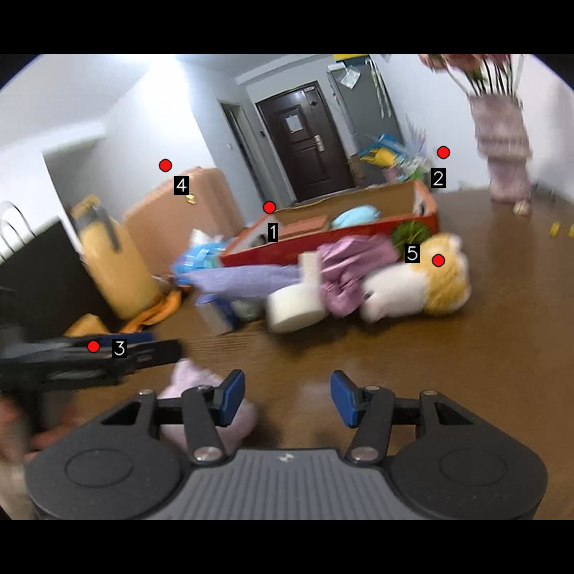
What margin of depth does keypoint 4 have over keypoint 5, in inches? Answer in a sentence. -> Keypoint 4 sits 91.1 inches further back.
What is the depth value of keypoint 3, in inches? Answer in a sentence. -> Its depth is about 8.3 inches.
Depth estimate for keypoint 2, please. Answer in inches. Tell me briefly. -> Roughly 48.1 inches from the viewpoint.
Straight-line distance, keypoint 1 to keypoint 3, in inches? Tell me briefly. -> Approximately 154.8 inches.
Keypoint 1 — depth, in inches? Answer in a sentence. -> It's about 149.3 inches away.
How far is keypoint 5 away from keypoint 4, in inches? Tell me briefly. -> Roughly 127.9 inches in a straight line.
